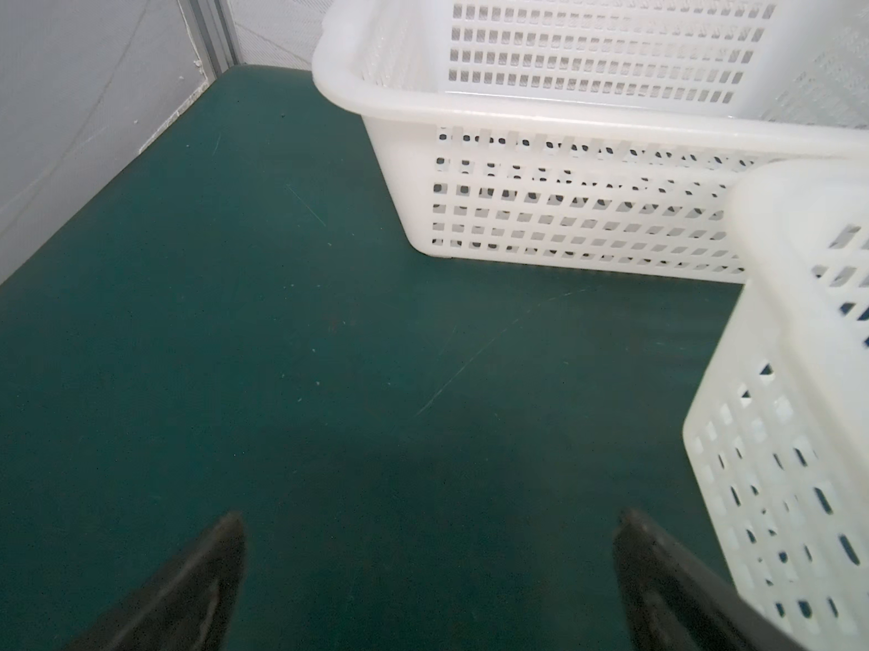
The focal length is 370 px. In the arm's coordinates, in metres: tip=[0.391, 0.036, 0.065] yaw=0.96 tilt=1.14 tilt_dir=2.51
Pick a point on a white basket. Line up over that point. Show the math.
White basket: pixel (825, 431)
Spot straight below the gripper: (423, 565)
Error right in the picture ~ 0.073 m
Error up in the picture ~ 0.008 m
Picture right, in the arm's axes = (cos(yaw), sin(yaw)) = (cos(0.96), sin(0.96)) = (0.574, 0.819)
Picture up, in the arm's axes = (-sin(yaw), cos(yaw)) = (-0.819, 0.574)
Move = error right * picture right + error up * picture up = 0.073 * (0.574, 0.819) + 0.008 * (-0.819, 0.574) = (0.035, 0.064) m
New position = tip + move = (0.391, 0.036) + (0.035, 0.064) = (0.426, 0.100) m
Distance to move = sqrt(0.035**2 + 0.064**2) = 0.073 m
Lined up before the move (within 0.02 m)? 0.073 >= 0.02, so no
